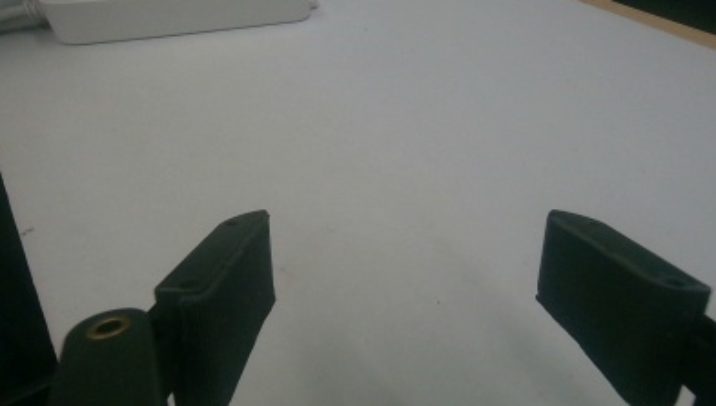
Query: please estimate depth for the spot at pixel (x=301, y=22)
1: 35 cm
2: 67 cm
Result: 1
Query: camera to the spot at pixel (x=266, y=199) distance pls
1: 32 cm
2: 20 cm
Result: 2
Query: Estimate the distance from the camera to the spot at pixel (x=50, y=88).
1: 49 cm
2: 27 cm
Result: 2
Query: What's the spatial distance between the spot at pixel (x=266, y=199) and the spot at pixel (x=305, y=186), in centimetres? A rough figure will do.
Result: 2 cm
Query: What is the true 3D distance from the spot at pixel (x=50, y=88) to the spot at pixel (x=281, y=243)?
1: 21 cm
2: 2 cm
3: 10 cm
4: 4 cm
Result: 1
